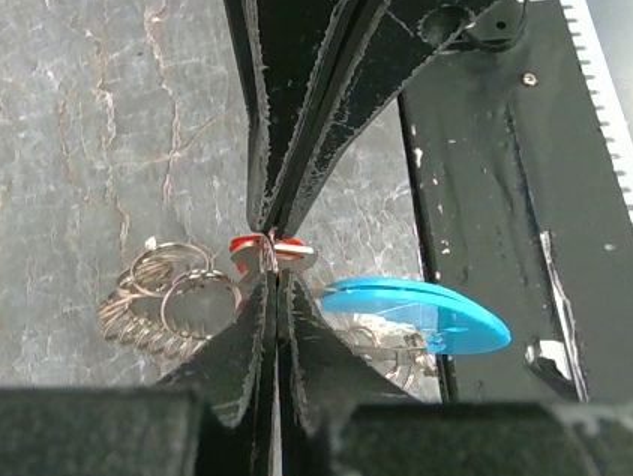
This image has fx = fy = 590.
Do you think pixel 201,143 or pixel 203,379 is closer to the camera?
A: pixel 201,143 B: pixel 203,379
B
